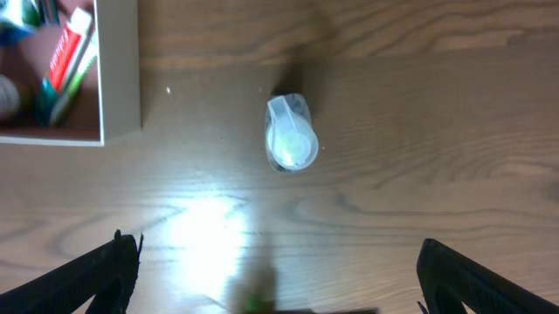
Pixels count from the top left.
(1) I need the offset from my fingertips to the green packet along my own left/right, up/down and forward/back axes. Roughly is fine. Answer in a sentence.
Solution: The green packet is 0.27 metres left, 0.08 metres up and 0.26 metres forward.
